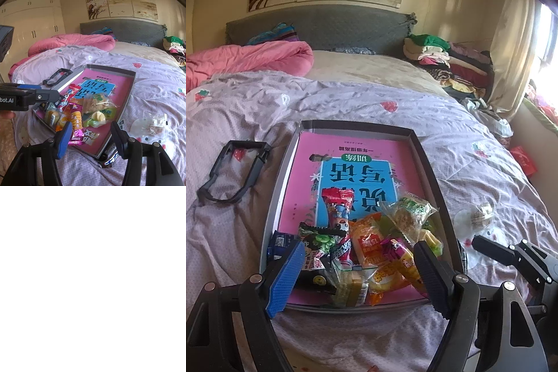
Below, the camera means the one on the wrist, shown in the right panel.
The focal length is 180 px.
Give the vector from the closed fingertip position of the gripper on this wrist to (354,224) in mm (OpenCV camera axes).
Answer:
(-12, 2, 70)

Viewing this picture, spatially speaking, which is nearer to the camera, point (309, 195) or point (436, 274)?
point (436, 274)

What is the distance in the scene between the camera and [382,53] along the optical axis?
60.28 inches

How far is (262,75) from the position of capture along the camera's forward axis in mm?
405

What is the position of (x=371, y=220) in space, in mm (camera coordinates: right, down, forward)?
(0, 40, 199)

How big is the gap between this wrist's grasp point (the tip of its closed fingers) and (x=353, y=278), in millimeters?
43

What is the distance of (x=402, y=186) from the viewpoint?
27.5cm

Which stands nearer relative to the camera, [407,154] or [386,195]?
[386,195]

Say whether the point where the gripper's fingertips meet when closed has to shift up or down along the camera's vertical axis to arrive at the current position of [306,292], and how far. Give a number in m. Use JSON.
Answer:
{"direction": "down", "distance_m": 0.069}

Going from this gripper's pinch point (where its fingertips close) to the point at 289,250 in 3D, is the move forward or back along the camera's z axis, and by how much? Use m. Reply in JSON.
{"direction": "back", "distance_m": 0.035}

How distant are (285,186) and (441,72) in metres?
1.667

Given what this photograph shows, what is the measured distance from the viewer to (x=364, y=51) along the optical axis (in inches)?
54.74

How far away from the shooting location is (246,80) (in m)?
0.360

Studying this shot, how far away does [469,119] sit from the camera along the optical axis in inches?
22.73

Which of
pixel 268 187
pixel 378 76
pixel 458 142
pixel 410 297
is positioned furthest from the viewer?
pixel 378 76

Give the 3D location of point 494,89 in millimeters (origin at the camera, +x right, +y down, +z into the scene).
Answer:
(1247, -992, 1264)

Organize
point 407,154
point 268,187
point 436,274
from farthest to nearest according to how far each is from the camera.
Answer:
point 407,154 → point 268,187 → point 436,274

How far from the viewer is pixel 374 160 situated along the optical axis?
0.302m

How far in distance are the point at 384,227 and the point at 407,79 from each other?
0.915 metres

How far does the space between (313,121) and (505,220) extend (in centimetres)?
42.9

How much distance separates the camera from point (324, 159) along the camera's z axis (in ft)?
0.925

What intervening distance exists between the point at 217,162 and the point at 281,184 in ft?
0.559

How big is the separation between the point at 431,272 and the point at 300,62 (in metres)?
0.908

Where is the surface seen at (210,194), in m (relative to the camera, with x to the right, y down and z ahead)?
(-0.265, 0.010, 0.198)

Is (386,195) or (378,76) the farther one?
(378,76)

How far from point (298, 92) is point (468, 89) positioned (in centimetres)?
165.8

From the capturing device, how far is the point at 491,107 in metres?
1.300
